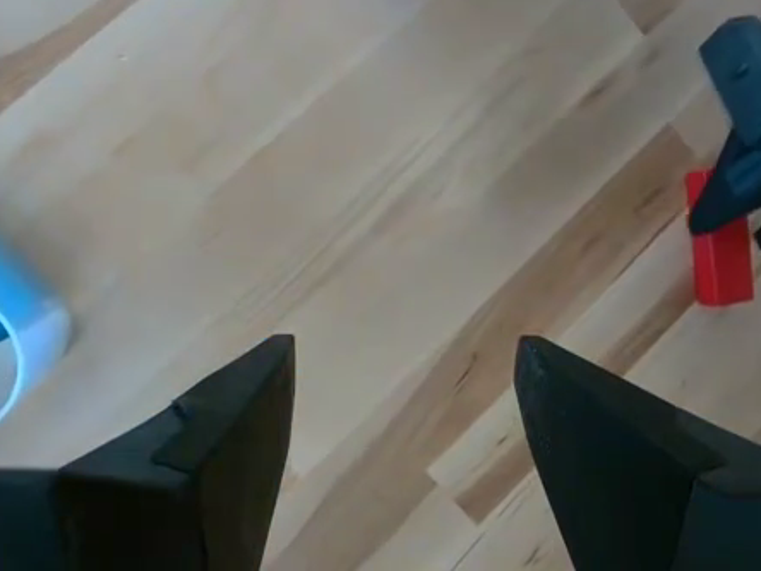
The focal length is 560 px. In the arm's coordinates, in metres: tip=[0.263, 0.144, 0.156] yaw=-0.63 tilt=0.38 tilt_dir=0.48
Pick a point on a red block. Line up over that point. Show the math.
Red block: pixel (720, 247)
Going straight down, the gripper lands at: (326, 301)
Offset right in the image ≈ 0.213 m
Offset up in the image ≈ 0.028 m
Image right, in the arm's axes = (cos(yaw), sin(yaw)) = (cos(-0.63), sin(-0.63)) = (0.808, -0.589)
Image up, in the arm's axes = (-sin(yaw), cos(yaw)) = (0.589, 0.808)
Move = offset right · image right + offset up · image up = 0.213 · (0.808, -0.589) + 0.028 · (0.589, 0.808) = (0.189, -0.103) m
Target = tip + move = (0.263, 0.144) + (0.189, -0.103) = (0.452, 0.041) m
Distance to move = √(0.189² + (-0.103)²) = 0.215 m
Lined up before moving (within 0.02 m)? 0.215 ≥ 0.02, so no
